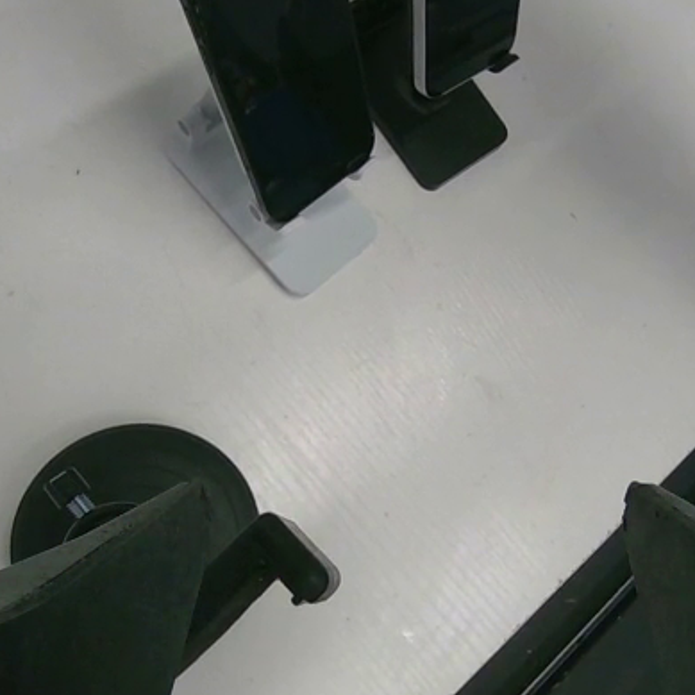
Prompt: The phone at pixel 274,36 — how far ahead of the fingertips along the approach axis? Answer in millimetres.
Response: 211 millimetres

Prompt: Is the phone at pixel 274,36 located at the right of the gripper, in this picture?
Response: no

